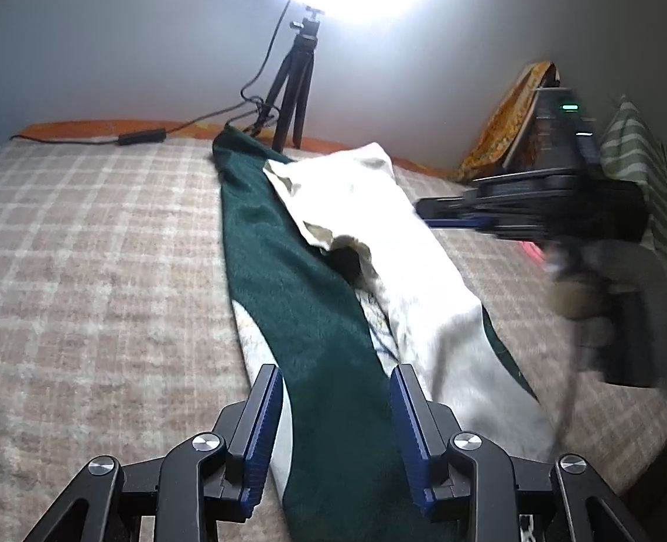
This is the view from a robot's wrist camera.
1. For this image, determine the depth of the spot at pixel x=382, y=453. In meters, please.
approximately 0.205 m
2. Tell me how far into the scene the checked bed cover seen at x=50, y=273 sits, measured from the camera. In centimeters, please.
approximately 22.7 cm
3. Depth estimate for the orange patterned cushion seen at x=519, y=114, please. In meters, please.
approximately 0.587 m
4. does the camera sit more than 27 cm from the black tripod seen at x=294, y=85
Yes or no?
yes
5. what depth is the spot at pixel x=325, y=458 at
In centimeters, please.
approximately 19.2 cm
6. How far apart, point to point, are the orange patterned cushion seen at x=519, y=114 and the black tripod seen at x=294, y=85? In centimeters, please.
approximately 44.2 cm
